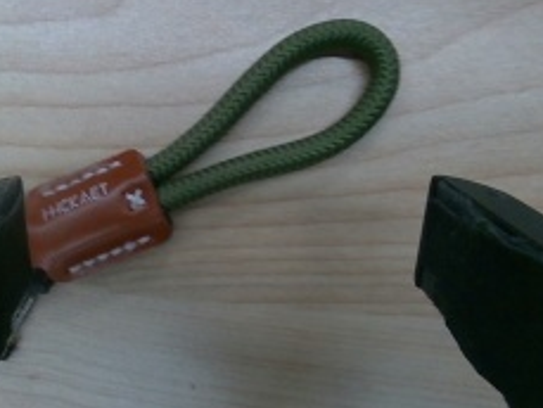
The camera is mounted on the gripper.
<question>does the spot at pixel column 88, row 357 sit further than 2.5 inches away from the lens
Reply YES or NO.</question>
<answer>YES</answer>
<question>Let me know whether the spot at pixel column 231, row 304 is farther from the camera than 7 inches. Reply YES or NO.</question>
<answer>NO</answer>
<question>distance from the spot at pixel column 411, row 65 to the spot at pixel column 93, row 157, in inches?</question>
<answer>3 inches</answer>
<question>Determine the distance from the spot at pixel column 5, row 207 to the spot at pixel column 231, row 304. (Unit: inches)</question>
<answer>3 inches</answer>
